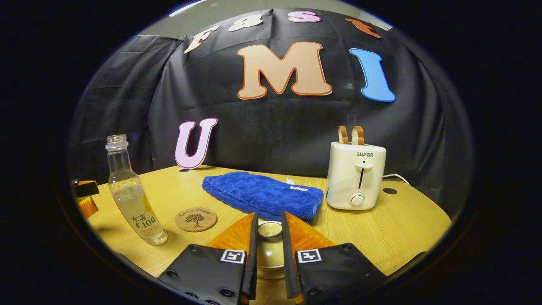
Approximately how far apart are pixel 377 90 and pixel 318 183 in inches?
20.25

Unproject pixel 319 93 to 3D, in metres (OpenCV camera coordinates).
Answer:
(0.187, -0.276, 0.462)

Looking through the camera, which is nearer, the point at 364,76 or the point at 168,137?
the point at 364,76

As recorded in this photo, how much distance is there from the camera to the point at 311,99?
18.88 inches

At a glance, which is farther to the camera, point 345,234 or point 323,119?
point 323,119

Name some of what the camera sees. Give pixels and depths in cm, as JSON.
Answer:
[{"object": "teacup lid", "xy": [269, 230], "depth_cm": 11.6}, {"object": "blue towel", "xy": [263, 195], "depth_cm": 32.9}]

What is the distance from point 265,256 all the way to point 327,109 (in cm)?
54.0

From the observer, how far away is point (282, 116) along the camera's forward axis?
21.01 inches

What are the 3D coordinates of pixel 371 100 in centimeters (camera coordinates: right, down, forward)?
(40.1, -25.0, 39.2)

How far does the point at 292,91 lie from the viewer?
489 millimetres

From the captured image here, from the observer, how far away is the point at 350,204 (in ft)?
0.85

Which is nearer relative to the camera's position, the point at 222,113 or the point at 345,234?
the point at 345,234

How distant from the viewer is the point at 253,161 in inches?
25.23

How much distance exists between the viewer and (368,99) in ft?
1.30

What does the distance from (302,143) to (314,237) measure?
1.612 feet

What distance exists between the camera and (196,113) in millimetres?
639

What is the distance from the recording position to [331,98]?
45.4 cm

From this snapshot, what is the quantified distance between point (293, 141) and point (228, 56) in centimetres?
61.9
